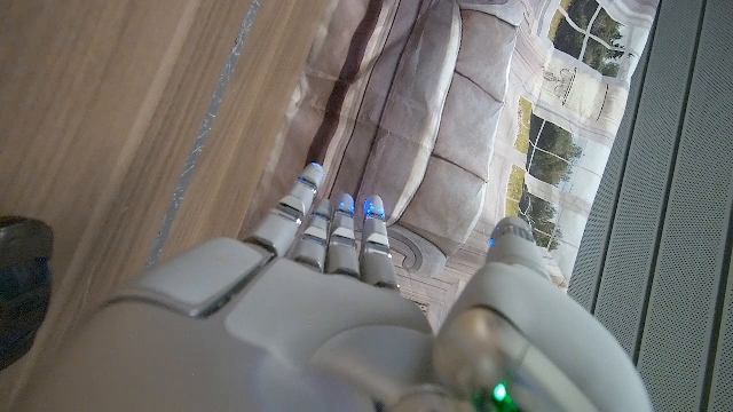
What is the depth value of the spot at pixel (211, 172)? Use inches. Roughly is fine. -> 12 in.
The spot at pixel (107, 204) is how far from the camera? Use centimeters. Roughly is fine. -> 17 cm.
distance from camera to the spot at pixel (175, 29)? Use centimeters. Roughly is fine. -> 18 cm.
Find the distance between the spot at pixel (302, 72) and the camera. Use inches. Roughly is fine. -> 21 in.
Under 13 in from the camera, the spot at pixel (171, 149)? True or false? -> True.
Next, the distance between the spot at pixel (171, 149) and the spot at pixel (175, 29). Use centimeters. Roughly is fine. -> 9 cm.
